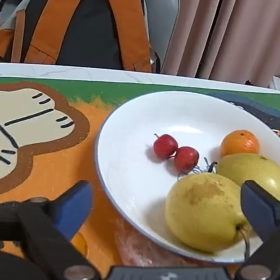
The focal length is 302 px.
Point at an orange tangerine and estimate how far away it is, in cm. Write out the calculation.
Location: (240, 143)
Endpoints: (220, 144), (258, 141)
Size in pixels = √((258 - 220)² + (144 - 141)²) = 38 px
True size ≈ 4.2 cm
Depth = focal length × true size / size in pixels = 302 × 4.2 / 38 = 33.4 cm
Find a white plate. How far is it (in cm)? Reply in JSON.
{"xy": [130, 127], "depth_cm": 30.3}
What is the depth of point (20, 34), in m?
0.556
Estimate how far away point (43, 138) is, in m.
0.298
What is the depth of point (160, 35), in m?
0.706
